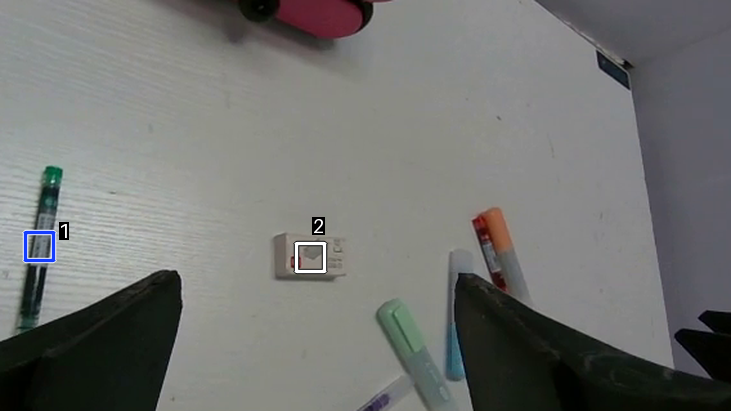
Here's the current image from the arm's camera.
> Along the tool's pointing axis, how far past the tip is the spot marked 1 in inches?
About 3.3 inches along the axis.
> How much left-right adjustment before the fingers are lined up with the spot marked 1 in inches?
About 6.2 inches left, I think.
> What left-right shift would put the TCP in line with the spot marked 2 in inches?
About 0.5 inches left.
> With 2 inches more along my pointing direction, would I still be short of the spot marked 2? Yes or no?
Yes
